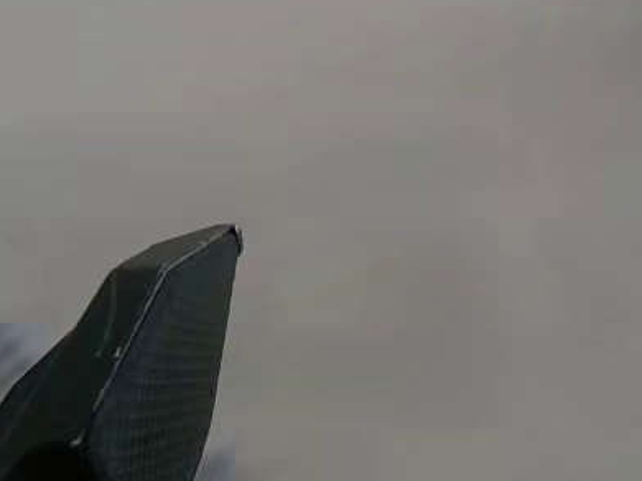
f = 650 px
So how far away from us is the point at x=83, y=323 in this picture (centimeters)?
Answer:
around 7.0 centimetres
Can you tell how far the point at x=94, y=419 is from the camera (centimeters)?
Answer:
around 6.1 centimetres
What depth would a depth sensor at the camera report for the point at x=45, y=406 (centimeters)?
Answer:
around 6.3 centimetres
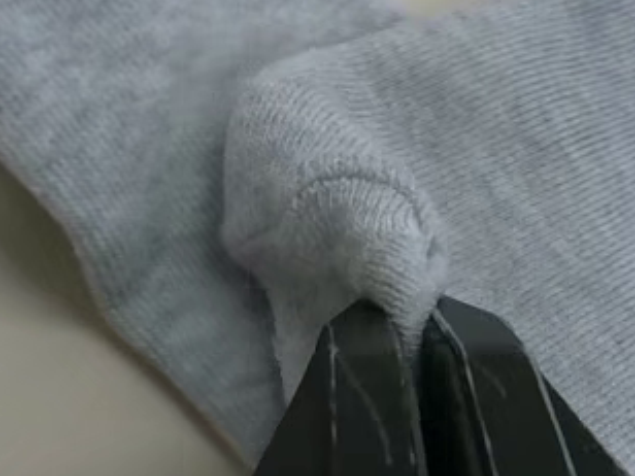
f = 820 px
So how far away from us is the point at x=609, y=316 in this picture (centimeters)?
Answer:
around 11.2 centimetres
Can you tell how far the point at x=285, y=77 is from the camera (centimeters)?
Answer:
around 11.3 centimetres
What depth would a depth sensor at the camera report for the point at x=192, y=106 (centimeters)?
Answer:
around 11.3 centimetres
